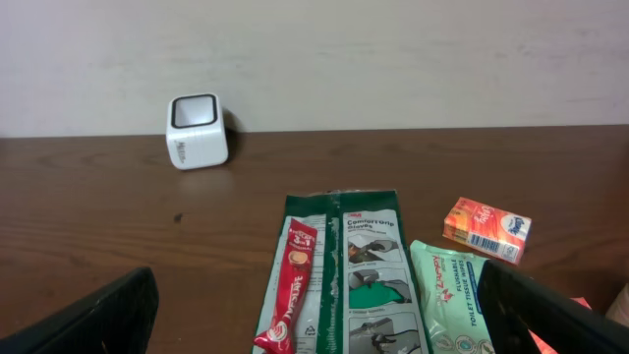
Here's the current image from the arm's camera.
> By how much, and which way, is the barcode off to the side of the gripper?
17.1 cm right
> distance from camera to the barcode?
32.5 cm
> Please estimate how far the pale green wipes pack lies ahead of the gripper tips along its pointing axis.
14.3 cm
